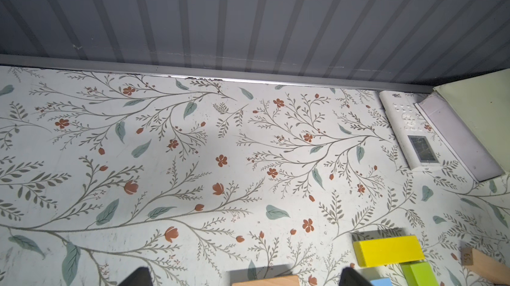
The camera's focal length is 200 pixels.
Where should a highlight box go to cover the yellow rectangular wooden block at (400, 249), right or left?
A) right
B) left
Answer: A
For the white remote to be deleted by the crop, which half of the frame should be trimmed off, right or left?
A) left
B) right
Answer: B
Reading the picture as a north-up map, is the yellow rectangular wooden block at (400, 249) further south than the white remote?
A) no
B) yes
Answer: B
To centre the white remote in the next shot, should the wrist yaw right or left?
A) right
B) left
Answer: A
Reading the photo as a north-up map, which of the white remote or the yellow rectangular wooden block at (400, 249) would you reach first when walking in from its southern edge?
A) the yellow rectangular wooden block
B) the white remote
Answer: A
